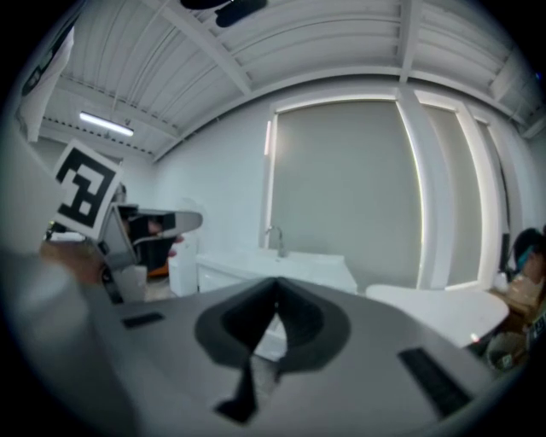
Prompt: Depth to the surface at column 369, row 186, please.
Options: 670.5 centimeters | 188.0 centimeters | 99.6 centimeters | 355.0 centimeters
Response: 99.6 centimeters

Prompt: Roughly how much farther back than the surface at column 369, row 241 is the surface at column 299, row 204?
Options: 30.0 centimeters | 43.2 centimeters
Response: 30.0 centimeters

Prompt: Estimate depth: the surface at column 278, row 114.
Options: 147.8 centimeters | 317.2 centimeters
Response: 147.8 centimeters

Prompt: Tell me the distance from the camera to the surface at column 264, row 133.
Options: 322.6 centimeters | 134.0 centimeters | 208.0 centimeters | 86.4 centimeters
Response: 134.0 centimeters

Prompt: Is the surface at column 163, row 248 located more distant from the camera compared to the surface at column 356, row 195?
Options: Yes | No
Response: No

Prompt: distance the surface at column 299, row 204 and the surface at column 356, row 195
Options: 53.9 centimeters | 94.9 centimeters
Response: 53.9 centimeters

